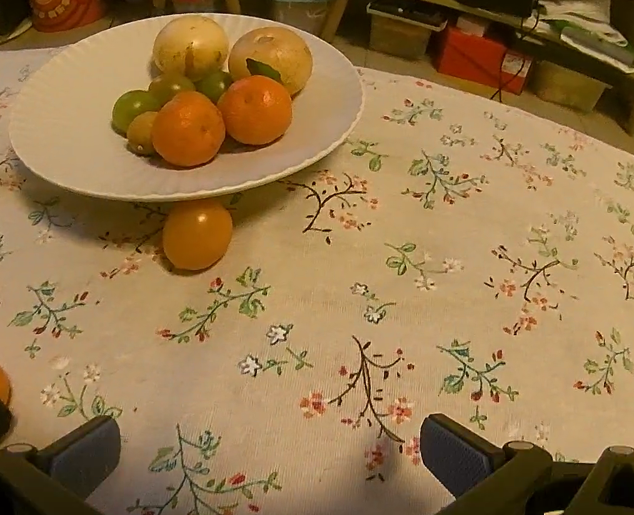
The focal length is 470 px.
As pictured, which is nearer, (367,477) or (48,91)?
(367,477)

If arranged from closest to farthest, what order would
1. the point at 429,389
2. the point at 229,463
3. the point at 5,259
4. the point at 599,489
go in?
1. the point at 599,489
2. the point at 229,463
3. the point at 429,389
4. the point at 5,259

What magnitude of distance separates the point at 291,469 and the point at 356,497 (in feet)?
0.087

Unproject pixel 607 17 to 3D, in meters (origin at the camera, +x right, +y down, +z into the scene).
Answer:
(0.726, -0.611, 0.868)

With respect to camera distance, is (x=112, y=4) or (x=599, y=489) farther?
(x=112, y=4)

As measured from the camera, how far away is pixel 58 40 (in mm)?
1032

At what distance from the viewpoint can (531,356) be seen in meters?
0.203

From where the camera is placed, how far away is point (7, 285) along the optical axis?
0.198 metres

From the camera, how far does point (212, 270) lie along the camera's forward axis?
21.6cm

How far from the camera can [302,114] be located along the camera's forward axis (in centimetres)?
26.7

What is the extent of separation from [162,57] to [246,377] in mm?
216

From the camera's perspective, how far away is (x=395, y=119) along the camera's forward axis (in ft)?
1.025

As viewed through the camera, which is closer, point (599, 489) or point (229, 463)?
point (599, 489)

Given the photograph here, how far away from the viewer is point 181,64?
27.4 centimetres

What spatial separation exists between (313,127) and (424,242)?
8.6 cm

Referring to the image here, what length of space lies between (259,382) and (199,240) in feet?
0.227

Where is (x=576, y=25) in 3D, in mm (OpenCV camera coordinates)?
(610, -554, 862)

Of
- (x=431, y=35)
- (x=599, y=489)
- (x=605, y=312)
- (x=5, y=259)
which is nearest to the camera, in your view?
(x=599, y=489)

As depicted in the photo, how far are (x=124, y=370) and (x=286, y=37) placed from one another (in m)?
0.209

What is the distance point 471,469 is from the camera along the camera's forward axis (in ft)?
0.322

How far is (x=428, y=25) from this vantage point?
3.195 ft

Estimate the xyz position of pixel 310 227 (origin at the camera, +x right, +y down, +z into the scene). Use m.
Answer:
(-0.003, -0.015, 0.232)

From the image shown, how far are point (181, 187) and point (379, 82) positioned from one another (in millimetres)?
209
